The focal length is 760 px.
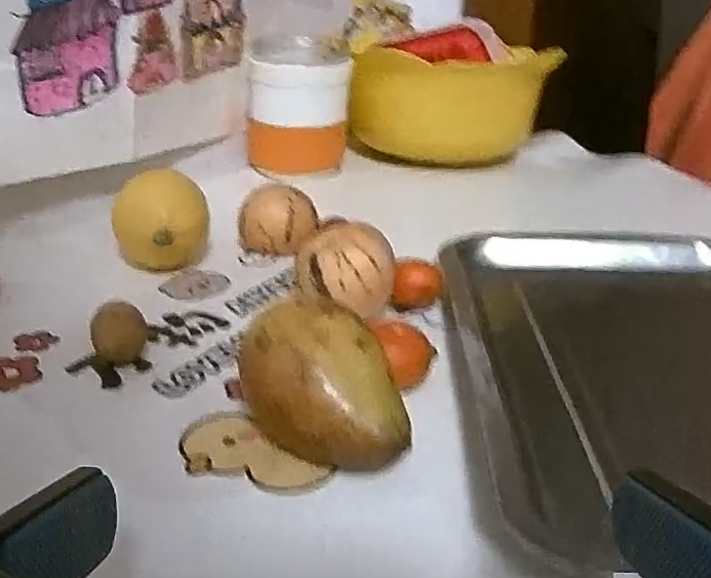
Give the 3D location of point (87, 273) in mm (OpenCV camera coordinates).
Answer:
(-151, -9, 414)

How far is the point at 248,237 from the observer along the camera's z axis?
1.475 ft

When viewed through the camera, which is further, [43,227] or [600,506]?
[43,227]

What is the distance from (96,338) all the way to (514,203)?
0.362 metres

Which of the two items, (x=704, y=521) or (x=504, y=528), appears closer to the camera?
(x=704, y=521)

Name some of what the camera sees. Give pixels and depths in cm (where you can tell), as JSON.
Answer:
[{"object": "small orange fruits", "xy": [406, 352]}, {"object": "white printed cloth", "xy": [355, 557], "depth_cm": 22.5}]

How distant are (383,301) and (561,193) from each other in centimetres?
29.8

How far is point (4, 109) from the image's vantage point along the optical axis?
0.416 metres

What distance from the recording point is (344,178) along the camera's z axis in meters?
0.617

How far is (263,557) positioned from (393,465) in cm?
6.6

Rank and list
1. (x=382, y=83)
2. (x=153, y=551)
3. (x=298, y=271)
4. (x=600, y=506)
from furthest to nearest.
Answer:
1. (x=382, y=83)
2. (x=298, y=271)
3. (x=600, y=506)
4. (x=153, y=551)

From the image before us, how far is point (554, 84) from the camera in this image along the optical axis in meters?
0.858

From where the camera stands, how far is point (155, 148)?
20.78 inches

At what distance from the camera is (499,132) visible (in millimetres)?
637

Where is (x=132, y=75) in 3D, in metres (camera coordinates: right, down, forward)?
(-0.149, -0.143, 0.486)

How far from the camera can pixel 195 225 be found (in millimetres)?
411

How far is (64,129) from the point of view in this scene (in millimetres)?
456

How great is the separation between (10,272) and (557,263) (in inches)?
12.75
